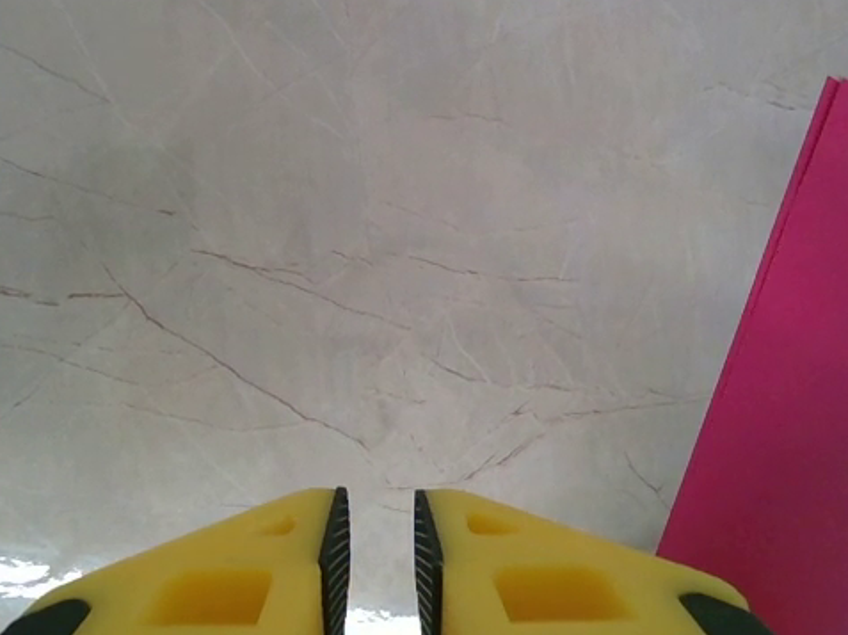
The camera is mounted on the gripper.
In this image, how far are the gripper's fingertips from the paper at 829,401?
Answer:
roughly 17.1 centimeters
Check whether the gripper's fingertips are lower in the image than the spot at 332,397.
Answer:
yes
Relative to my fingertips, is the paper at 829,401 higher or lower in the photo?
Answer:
higher
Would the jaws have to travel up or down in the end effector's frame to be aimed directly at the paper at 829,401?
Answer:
down
